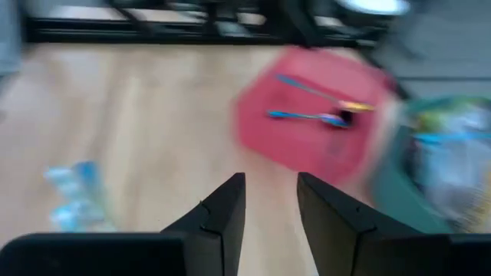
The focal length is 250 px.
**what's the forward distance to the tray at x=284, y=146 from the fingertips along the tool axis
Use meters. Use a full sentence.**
Measured along the approach axis, the fingertips are short of the tray by 0.207 m.

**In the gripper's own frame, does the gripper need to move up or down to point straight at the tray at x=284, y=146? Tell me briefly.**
Move down.

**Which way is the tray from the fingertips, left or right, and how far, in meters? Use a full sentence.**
The horizontal offset in the image from the tool tip to the tray is 0.038 m right.

